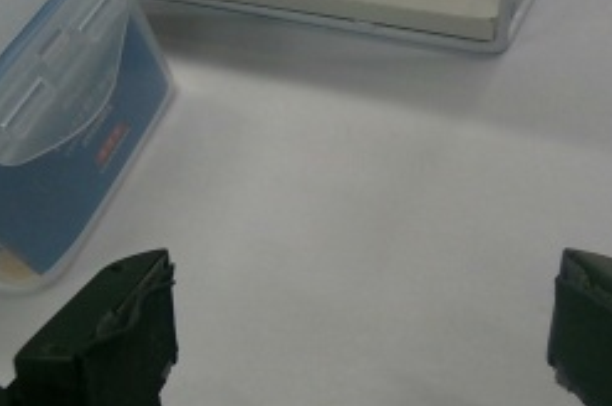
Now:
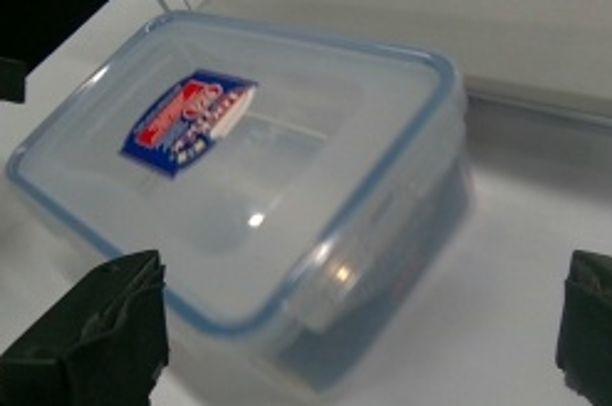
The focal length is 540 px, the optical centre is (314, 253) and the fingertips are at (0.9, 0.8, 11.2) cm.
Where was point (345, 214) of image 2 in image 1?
[11, 52]
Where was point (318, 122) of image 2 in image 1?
out of view
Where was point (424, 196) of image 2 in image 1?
[100, 44]
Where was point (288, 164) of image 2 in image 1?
out of view
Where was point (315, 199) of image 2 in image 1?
out of view
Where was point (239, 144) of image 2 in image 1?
out of view
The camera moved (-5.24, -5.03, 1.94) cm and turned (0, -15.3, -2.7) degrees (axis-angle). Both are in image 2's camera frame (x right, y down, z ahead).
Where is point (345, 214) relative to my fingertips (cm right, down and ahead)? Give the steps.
Match in image 1: (11, 52)
Lens distortion: small
With the camera's turn undone = (11, 52) rotated by (0, 15.3, 2.7) degrees = (188, 62)
Disparity in x = 188 − 345 = -157 px
Pixels from centre = 188 − 314 = -126 px
Depth = (focal length × move right − pixels from centre × move ahead) ÷ disparity = (540 × (-5.24) − (-126) × 1.94) ÷ (-157) = (-2829.6 − (-244.44)) ÷ (-157) = -2585.16 ÷ (-157) = 16.5 cm
Right of the camera = (x − centre x) × depth ÷ focal length = (345 − 314) × 16.5 ÷ 540 = 0.9 cm
Down from the camera = (y − centre y) × depth ÷ focal length = (214 − 253) × 16.5 ÷ 540 = -1.2 cm
From the fingertips = (right, down, depth) − fingertips = (0.9, -1.2, 16.5) − (0.9, 0.8, 11.2) = (0.0, -2.0, 5.3) cm
Between the fingers? no
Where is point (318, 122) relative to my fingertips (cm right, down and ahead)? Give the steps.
Match in image 1: out of view, so can't triangulate
Depth ≈ 18.6 cm
Right of the camera = (x − centre x) × depth ÷ focal length = (318 − 314) × 18.6 ÷ 540 = 0.1 cm
Down from the camera = (y − centre y) × depth ÷ focal length = (122 − 253) × 18.6 ÷ 540 = -4.5 cm
From the fingertips = (right, down, depth) − fingertips = (0.1, -4.5, 18.6) − (0.9, 0.8, 11.2) = (-0.8, -5.3, 7.4) cm
Between the fingers? no
